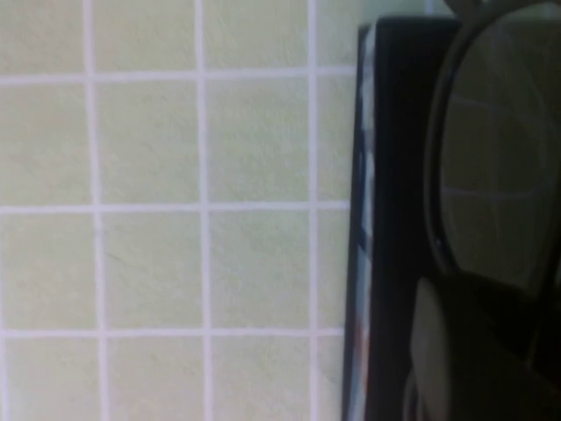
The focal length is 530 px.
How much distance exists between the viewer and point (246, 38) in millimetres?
183

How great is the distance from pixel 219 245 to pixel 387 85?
8.0 centimetres

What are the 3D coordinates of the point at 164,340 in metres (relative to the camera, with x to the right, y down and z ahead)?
(-0.042, 0.043, 0.194)

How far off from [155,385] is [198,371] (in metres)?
0.017

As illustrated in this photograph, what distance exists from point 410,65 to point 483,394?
0.336 feet

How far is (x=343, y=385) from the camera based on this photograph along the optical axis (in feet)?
0.624

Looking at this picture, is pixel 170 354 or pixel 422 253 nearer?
pixel 422 253

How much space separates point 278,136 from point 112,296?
0.274 feet

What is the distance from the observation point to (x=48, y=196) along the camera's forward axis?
0.192 metres

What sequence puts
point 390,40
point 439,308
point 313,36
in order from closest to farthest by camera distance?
point 439,308 < point 390,40 < point 313,36

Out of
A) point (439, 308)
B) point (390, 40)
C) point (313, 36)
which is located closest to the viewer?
point (439, 308)

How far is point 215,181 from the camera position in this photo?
0.187 metres

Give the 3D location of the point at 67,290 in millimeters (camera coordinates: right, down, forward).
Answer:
(-77, 25, 195)

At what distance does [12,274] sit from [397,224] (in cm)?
13.9

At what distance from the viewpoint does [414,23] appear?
148mm

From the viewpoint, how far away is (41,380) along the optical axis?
0.653ft

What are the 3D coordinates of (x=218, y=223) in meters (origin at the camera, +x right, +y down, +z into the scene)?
(-0.021, 0.001, 0.188)

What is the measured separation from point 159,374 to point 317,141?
10.2 centimetres

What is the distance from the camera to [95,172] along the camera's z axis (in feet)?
0.624

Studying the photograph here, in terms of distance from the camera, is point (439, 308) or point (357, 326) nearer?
point (439, 308)

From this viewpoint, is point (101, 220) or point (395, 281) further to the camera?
point (101, 220)

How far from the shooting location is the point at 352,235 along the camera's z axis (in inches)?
7.21

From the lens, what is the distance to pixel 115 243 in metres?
0.192
